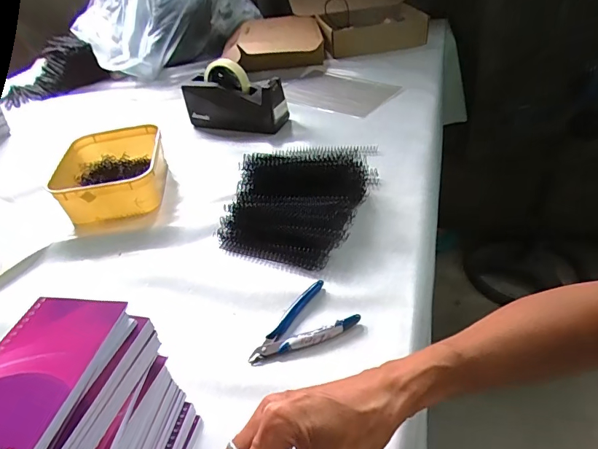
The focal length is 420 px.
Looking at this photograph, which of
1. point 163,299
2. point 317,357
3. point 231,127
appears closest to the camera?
point 317,357

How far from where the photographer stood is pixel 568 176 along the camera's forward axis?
4.859ft

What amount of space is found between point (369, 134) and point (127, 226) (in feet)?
1.531

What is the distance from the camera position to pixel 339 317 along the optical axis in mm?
448

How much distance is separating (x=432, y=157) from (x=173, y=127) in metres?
0.563

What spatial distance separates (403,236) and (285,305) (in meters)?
0.186

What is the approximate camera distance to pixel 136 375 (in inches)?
11.94

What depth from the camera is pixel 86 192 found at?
0.614m

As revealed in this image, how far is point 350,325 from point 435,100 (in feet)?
2.009

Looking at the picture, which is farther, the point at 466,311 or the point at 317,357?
the point at 466,311

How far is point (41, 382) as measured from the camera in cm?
26.1

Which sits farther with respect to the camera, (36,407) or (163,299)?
(163,299)

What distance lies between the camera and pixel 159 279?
0.523 m

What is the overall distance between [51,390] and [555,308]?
0.357m

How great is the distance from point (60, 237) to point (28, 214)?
101mm

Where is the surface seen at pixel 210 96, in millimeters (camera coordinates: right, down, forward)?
(-177, -255, 834)

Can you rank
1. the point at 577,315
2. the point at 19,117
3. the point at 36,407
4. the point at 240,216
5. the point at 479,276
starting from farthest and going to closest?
1. the point at 479,276
2. the point at 19,117
3. the point at 240,216
4. the point at 577,315
5. the point at 36,407

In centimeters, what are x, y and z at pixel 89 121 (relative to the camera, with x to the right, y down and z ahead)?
(-51.1, -25.1, 101.7)

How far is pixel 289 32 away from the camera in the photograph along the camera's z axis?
3.800ft

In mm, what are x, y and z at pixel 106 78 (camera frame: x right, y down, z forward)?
(-551, -418, 1196)

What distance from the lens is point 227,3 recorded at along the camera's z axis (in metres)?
1.242

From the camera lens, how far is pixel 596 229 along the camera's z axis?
1.635m

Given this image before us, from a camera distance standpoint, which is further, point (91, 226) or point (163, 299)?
point (91, 226)
